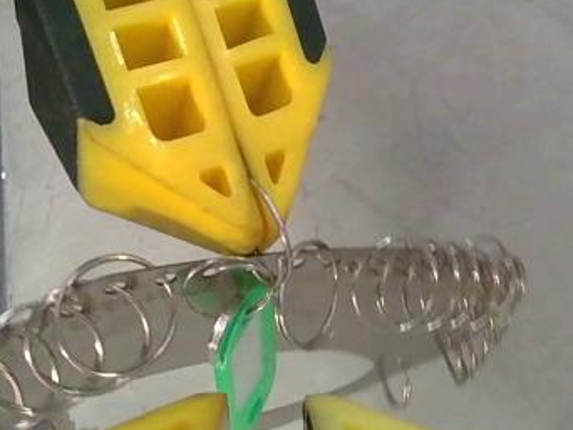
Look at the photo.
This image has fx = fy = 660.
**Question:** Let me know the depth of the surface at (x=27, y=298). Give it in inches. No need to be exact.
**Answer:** 12 in

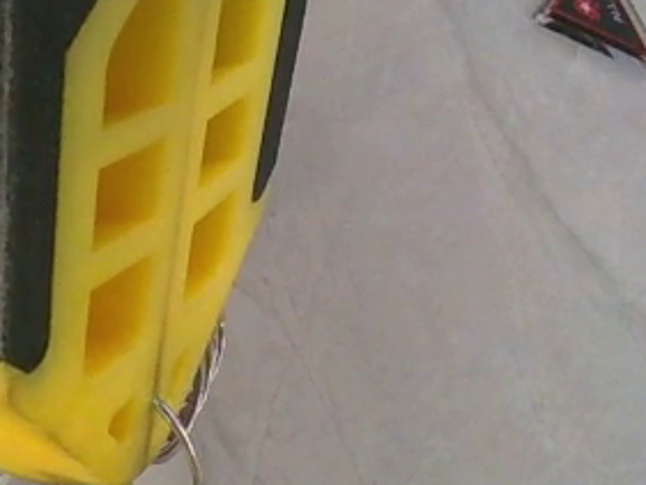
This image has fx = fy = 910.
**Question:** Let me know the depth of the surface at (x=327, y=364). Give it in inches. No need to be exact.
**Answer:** 12 in

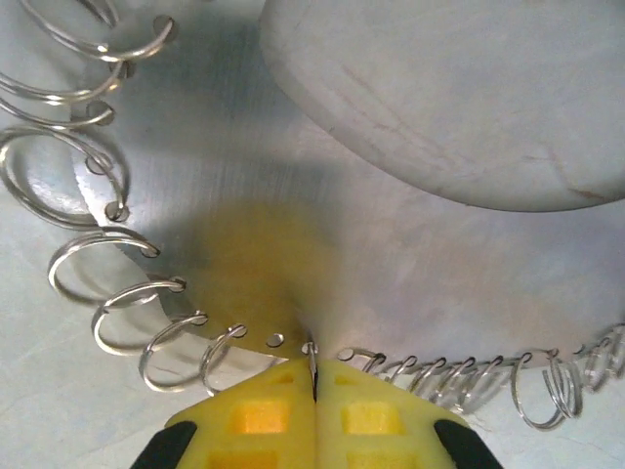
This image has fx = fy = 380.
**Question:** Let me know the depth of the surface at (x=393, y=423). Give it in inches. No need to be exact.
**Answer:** 3 in

